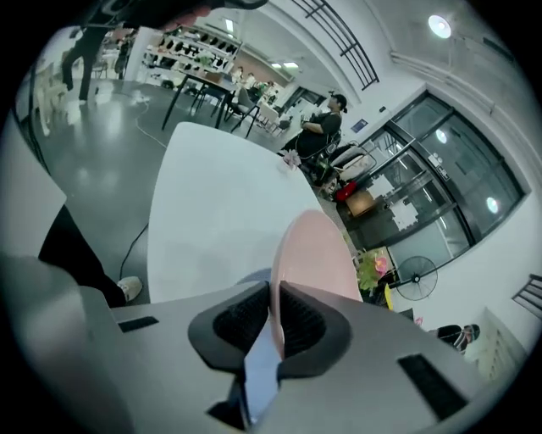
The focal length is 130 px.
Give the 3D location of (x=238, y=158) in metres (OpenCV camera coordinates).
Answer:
(-0.123, -0.211, 0.406)

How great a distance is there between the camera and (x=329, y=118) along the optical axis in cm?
130.4

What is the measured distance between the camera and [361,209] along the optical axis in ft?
10.41

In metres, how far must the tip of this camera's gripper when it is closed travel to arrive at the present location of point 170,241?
0.18

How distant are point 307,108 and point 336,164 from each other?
10.087 feet

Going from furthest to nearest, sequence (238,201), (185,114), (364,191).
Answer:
(364,191) > (185,114) > (238,201)

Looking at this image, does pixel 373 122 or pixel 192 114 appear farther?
pixel 373 122

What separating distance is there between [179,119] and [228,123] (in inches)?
45.94

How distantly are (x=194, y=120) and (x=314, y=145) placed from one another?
2.03 m

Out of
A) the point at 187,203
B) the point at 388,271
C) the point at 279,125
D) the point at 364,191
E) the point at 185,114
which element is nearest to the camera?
the point at 187,203

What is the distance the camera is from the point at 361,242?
10.078 ft

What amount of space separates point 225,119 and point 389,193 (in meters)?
4.33

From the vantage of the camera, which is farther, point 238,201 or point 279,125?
point 279,125

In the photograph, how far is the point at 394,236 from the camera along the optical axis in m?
2.43

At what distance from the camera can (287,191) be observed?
0.48 meters

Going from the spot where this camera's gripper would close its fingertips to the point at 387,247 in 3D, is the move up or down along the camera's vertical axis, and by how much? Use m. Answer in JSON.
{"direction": "down", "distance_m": 0.634}

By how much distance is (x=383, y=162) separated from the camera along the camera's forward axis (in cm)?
274.3

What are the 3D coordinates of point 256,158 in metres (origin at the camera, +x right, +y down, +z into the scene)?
(-0.072, -0.245, 0.480)

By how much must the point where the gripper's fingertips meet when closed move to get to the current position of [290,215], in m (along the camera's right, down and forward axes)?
(0.058, -0.066, 0.307)

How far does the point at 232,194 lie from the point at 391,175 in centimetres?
403.5

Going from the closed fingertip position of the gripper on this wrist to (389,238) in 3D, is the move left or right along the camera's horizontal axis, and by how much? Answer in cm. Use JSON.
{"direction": "right", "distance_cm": 281.7}

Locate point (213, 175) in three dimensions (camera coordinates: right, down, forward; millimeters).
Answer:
(-155, -113, 303)

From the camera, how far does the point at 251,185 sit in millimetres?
376

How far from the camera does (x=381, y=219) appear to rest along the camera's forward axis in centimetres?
272.8

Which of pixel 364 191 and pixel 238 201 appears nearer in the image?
pixel 238 201

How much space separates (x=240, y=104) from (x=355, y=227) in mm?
4067

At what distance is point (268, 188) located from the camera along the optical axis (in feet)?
1.39
